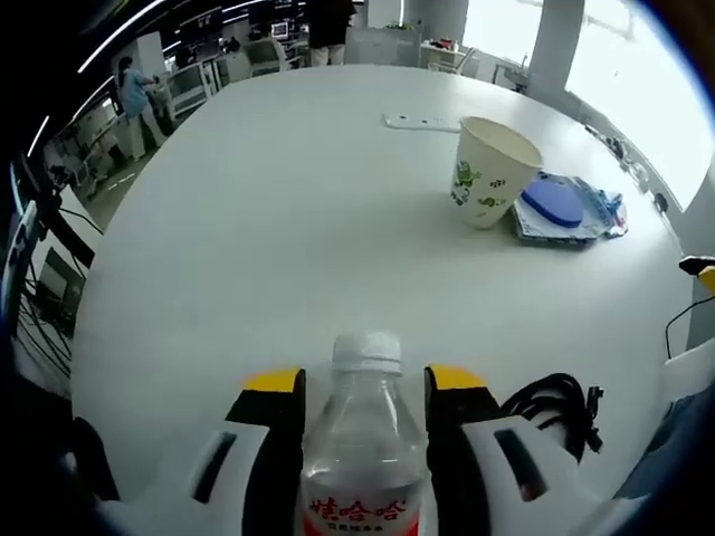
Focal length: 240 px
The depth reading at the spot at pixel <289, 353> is 0.13 m.
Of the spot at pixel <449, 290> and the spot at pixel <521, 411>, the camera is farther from the spot at pixel <449, 290>.
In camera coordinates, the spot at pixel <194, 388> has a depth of 0.11 m.
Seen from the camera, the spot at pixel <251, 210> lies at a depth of 0.20 m.
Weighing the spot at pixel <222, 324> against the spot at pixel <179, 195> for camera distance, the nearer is the spot at pixel <222, 324>.
